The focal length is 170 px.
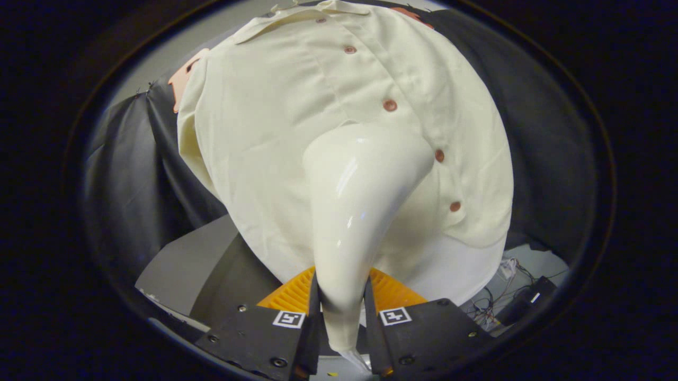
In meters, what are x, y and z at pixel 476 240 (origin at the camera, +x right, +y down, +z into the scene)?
(0.183, 0.067, 0.177)

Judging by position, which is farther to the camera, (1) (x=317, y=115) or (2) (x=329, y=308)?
(1) (x=317, y=115)

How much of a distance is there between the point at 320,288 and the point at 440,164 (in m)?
0.179

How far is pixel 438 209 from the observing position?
17.4 cm

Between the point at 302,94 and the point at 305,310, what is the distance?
0.652ft

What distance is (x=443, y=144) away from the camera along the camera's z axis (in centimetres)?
15.8

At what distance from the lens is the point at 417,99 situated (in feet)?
0.450

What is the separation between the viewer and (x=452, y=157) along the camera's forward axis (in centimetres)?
16.4

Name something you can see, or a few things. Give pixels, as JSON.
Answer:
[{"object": "dark cloth backdrop", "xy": [551, 143]}]

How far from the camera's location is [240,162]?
0.564ft

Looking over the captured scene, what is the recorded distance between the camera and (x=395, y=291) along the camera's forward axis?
0.303ft

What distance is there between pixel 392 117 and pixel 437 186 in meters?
0.095

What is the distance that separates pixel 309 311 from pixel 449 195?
184 mm

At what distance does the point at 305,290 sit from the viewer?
99 millimetres

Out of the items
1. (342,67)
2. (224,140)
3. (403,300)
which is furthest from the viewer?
(224,140)

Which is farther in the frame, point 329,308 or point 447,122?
point 447,122

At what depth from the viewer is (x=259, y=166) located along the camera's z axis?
0.559 ft

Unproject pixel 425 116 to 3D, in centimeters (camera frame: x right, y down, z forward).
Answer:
(8.5, -9.5, 14.6)
